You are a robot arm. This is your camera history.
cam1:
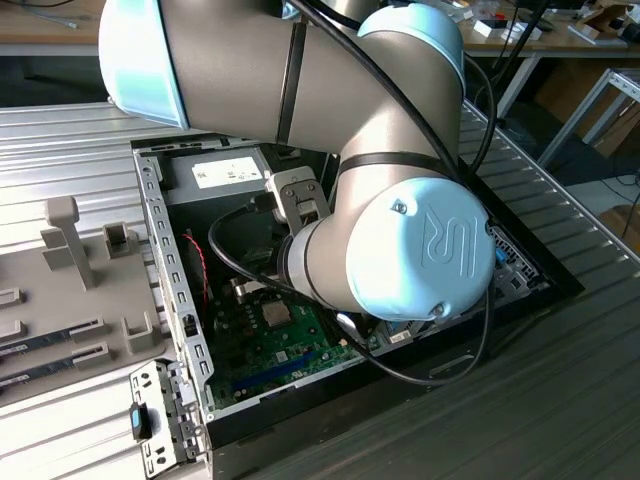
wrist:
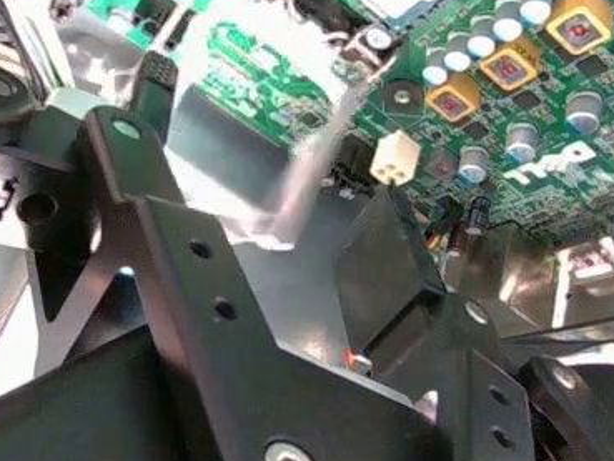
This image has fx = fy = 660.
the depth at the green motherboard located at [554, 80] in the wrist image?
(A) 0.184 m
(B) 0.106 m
A
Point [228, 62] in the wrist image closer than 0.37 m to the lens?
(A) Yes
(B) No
A
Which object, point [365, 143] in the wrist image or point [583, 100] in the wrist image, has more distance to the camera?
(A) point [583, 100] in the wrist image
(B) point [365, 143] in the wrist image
B
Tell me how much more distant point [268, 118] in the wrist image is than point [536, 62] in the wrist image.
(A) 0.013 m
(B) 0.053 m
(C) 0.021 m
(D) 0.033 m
B
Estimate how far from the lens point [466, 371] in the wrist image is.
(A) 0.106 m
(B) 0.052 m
A
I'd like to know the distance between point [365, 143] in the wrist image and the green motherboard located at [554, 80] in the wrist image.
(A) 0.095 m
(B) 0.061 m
B
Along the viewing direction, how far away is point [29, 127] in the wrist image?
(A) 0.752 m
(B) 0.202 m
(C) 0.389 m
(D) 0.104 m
D
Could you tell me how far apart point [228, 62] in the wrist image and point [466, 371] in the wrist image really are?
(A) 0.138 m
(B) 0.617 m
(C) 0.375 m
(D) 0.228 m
A
